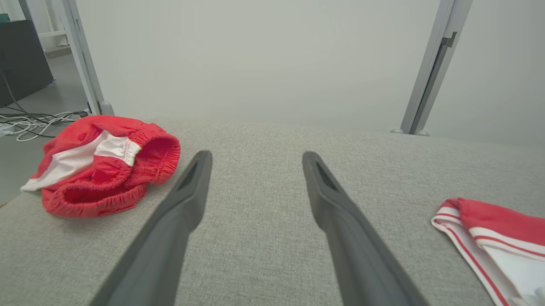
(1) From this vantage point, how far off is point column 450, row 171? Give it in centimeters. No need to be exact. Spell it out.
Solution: thirty centimetres
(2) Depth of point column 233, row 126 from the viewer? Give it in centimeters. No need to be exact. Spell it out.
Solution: forty-one centimetres
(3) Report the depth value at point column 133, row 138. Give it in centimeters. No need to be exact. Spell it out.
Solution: twenty-three centimetres
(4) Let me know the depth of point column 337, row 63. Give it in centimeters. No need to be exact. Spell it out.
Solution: sixty-two centimetres
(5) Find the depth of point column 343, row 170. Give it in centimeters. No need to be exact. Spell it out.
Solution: thirty centimetres
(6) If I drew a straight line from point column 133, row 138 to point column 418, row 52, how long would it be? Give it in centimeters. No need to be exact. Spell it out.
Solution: sixty-five centimetres
